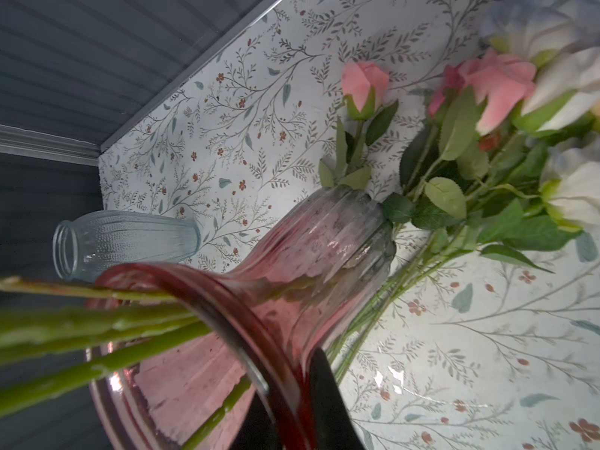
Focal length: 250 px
The distance from the camera to the spot at pixel (82,85) exceeds that to the spot at pixel (394,57) by 21 cm.
In camera coordinates, the spot at pixel (388,345) has a depth of 32 cm.
Measured from the camera, the closer of the spot at pixel (449,37) and the spot at pixel (45,126) is the spot at pixel (449,37).
From where the picture was taken, the spot at pixel (132,207) is about 62 cm away.
The camera sees the spot at pixel (503,354) at a depth of 26 cm.
The direct distance between the spot at pixel (503,354) and the spot at pixel (45,126) works out to 97 cm.
